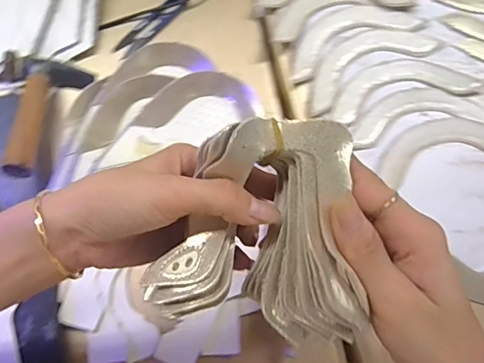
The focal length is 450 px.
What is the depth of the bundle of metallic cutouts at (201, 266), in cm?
23.2
